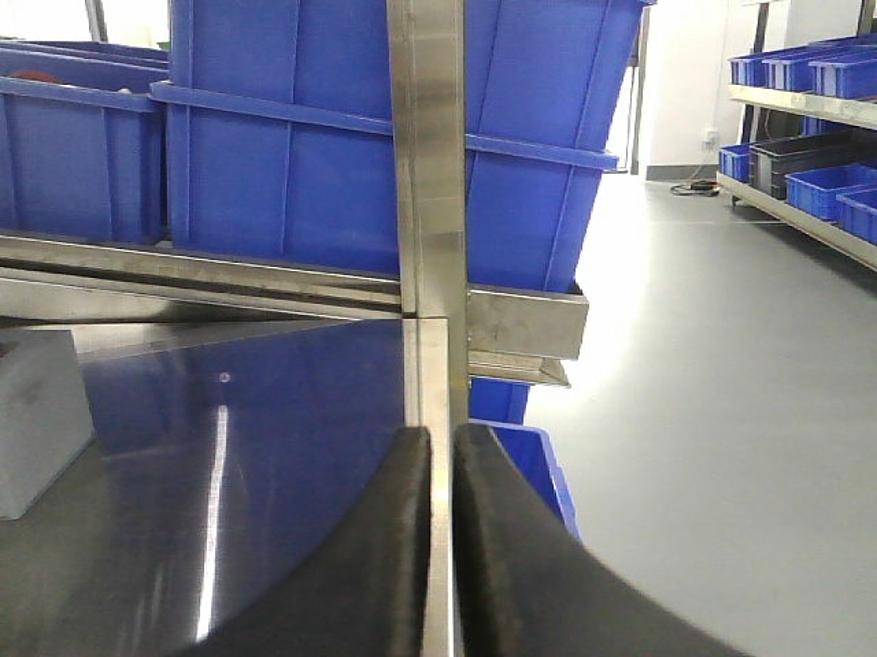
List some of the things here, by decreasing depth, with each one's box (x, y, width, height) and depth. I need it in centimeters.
blue plastic bin: [787, 164, 90, 58]; 320.0 cm
blue plastic bin: [837, 189, 40, 55]; 290.2 cm
blue plastic bin: [488, 423, 93, 116]; 126.2 cm
blue plastic bin: [153, 85, 462, 207]; 71.3 cm
blue plastic bin: [0, 49, 164, 195]; 71.1 cm
blue plastic bin: [171, 0, 483, 149]; 67.3 cm
gray box: [0, 330, 93, 189]; 41.0 cm

